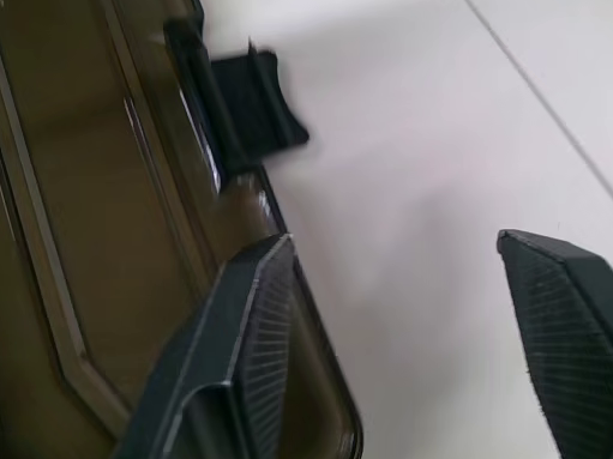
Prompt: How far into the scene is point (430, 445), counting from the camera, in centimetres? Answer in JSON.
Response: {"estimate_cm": 12.0}

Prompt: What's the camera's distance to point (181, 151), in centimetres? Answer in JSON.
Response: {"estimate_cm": 13.3}

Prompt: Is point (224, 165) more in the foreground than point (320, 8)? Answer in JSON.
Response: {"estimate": true}

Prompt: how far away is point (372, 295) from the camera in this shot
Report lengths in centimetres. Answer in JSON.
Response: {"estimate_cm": 13.4}

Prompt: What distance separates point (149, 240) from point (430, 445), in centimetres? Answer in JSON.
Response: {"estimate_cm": 8.9}

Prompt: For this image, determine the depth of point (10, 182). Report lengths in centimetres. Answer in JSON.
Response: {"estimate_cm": 12.1}

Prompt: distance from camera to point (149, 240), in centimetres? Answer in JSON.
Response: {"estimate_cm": 12.3}

